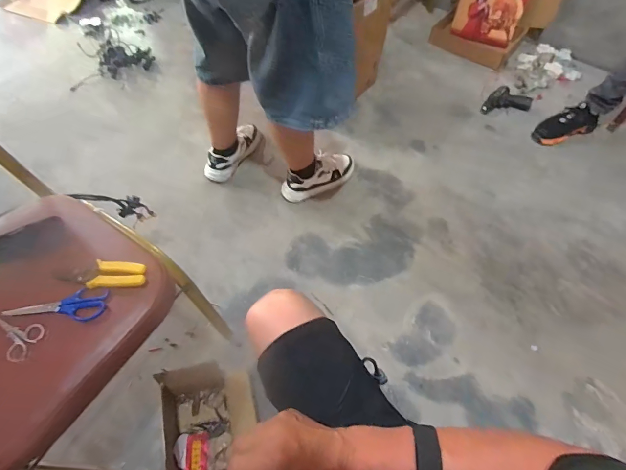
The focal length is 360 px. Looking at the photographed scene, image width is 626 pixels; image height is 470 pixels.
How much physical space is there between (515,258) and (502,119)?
0.583 meters

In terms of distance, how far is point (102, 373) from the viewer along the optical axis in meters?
0.570

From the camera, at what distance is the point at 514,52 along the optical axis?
5.220 ft

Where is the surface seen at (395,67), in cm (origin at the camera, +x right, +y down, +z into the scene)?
(37.3, -75.9, 164.7)

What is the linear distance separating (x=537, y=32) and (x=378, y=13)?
931mm

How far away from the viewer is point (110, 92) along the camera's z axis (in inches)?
59.97

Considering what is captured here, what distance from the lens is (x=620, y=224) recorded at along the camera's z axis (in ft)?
3.921

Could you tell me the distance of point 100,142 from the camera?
142.8 cm

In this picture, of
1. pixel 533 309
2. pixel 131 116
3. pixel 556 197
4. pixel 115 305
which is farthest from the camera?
pixel 131 116

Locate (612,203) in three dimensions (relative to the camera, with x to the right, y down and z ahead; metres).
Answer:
(0.997, -0.104, 1.212)

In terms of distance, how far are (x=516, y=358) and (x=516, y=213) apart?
20.68 inches

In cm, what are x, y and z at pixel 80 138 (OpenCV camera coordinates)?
(-90.2, -37.3, 141.1)

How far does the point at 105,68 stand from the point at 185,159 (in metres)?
0.712

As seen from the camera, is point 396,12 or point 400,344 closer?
point 400,344

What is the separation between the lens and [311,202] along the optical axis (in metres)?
1.231

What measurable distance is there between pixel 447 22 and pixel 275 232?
1.342 m

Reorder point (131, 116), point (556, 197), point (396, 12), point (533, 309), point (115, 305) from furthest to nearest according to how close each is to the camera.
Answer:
point (396, 12)
point (131, 116)
point (556, 197)
point (533, 309)
point (115, 305)

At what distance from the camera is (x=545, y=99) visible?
147.8 cm

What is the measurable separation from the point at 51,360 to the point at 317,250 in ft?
2.369

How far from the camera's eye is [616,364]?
99.5 cm

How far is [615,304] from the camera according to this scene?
1.048 m

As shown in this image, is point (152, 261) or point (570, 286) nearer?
point (152, 261)

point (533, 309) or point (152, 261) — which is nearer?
point (152, 261)
